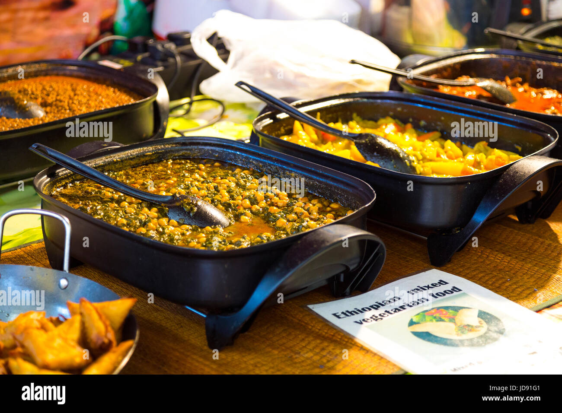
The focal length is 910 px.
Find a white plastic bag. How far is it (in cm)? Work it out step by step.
Pixel: (288, 57)
Opposite edges: (194, 50), (398, 62)
Size in pixels = √((398 - 194)² + (62 - 50)²) = 204 px
Real size ≈ 36.7 cm
Depth = focal length × real size / size in pixels = 910 × 36.7 / 204 = 163.7 cm
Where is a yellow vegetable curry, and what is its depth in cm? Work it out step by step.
Pixel: (412, 143)
Opposite edges: (280, 138), (520, 158)
Size in pixels = √((520 - 280)² + (158 - 138)²) = 241 px
Real size ≈ 32.2 cm
Depth = focal length × real size / size in pixels = 910 × 32.2 / 241 = 121.6 cm
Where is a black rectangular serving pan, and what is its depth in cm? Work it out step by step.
Pixel: (225, 268)
Opposite edges: (45, 226), (382, 252)
Size in pixels = √((382 - 45)² + (252 - 226)²) = 338 px
Real size ≈ 34.2 cm
Depth = focal length × real size / size in pixels = 910 × 34.2 / 338 = 92.1 cm
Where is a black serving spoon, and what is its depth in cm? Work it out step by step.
Pixel: (172, 202)
Opposite edges: (29, 148), (228, 224)
Size in pixels = √((228 - 29)² + (224 - 148)²) = 213 px
Real size ≈ 23.4 cm
Depth = focal length × real size / size in pixels = 910 × 23.4 / 213 = 100.0 cm
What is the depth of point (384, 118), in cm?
133.4
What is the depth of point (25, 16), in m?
1.757
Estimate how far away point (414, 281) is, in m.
1.057
